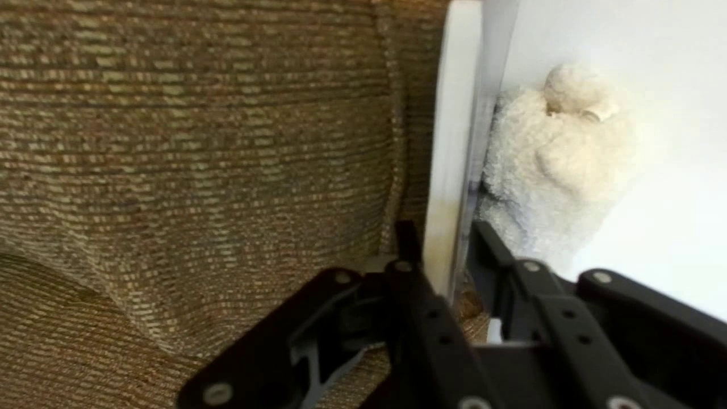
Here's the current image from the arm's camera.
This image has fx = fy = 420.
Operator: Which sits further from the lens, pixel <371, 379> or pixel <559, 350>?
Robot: Pixel <371, 379> is more distant.
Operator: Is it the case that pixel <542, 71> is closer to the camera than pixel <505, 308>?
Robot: no
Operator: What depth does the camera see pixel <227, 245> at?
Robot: Depth: 153 mm.
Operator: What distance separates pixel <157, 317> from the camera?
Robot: 157 mm from the camera.
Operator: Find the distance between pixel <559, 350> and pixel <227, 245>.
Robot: roughly 114 mm
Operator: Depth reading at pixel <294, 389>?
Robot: I'd estimate 87 mm.
